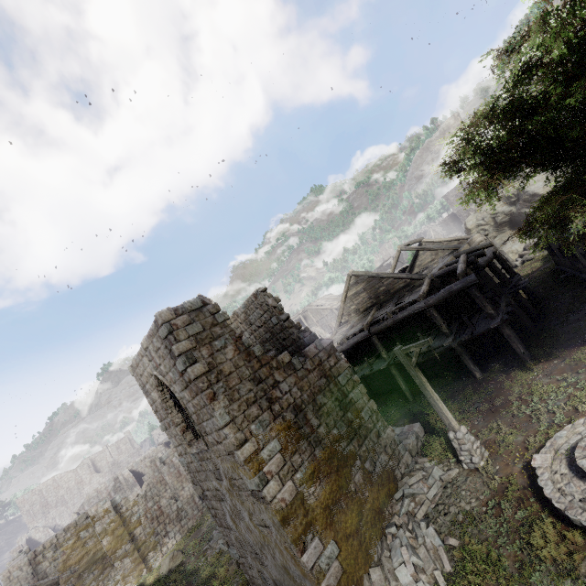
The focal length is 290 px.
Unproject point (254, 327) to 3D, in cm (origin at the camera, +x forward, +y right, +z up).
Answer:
(1572, -209, -184)

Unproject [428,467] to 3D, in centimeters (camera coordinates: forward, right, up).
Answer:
(1167, 542, -695)

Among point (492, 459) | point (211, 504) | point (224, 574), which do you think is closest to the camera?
point (492, 459)

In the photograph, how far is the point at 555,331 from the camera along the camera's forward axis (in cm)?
1466

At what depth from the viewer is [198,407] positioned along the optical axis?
9578mm

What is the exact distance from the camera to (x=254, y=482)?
856 cm

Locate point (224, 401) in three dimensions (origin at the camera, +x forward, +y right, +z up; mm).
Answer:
(9148, -2130, -3388)

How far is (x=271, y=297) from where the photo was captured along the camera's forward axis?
47.8ft

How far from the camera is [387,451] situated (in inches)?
461

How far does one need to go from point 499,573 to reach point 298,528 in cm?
505

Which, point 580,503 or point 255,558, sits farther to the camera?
point 255,558

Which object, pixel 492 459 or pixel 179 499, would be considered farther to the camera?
pixel 179 499

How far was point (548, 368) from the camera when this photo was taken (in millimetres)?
12516

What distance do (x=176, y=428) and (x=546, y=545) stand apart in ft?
37.9

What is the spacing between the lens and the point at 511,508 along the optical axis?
827cm

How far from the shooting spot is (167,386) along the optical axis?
1154 cm

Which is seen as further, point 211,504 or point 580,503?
point 211,504

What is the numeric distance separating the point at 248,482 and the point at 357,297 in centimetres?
1539

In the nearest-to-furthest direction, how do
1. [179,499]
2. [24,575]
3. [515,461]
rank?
1. [515,461]
2. [24,575]
3. [179,499]

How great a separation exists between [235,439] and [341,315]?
1584cm

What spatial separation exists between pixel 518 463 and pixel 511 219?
32.5 meters

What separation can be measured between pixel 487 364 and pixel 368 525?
11010mm

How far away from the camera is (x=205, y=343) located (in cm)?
970
